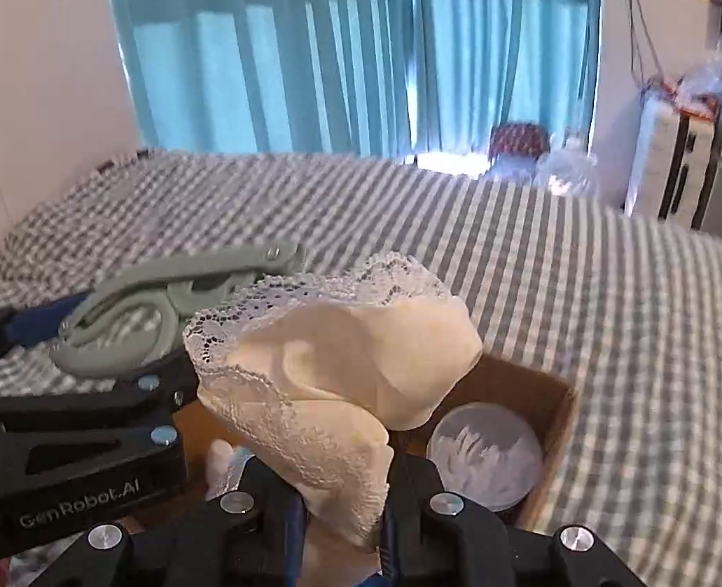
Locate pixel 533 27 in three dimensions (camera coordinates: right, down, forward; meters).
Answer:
(0.848, -1.284, 1.684)

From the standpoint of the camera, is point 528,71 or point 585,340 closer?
point 585,340

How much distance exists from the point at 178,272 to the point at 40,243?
558mm

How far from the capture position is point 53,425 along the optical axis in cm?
10.1

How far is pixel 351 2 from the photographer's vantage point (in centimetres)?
138.8

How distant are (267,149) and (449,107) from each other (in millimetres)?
1287

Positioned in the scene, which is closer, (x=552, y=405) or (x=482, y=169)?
(x=552, y=405)

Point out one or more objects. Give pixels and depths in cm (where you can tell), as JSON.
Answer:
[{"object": "cream lace-edged cloth", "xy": [340, 350]}, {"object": "box", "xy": [550, 392], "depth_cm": 21.4}]

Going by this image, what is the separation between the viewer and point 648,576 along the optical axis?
0.183 m

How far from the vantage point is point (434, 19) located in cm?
183.3

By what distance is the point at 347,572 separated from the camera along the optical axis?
0.095 metres

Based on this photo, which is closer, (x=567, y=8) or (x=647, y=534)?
(x=647, y=534)

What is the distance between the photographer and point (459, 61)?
193.4cm

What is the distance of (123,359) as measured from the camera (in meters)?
0.159

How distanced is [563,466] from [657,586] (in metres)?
0.118

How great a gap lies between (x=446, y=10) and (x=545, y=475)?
87.04 inches

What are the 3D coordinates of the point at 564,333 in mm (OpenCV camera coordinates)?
(182, 35, 356)

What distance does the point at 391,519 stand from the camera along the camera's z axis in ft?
0.250
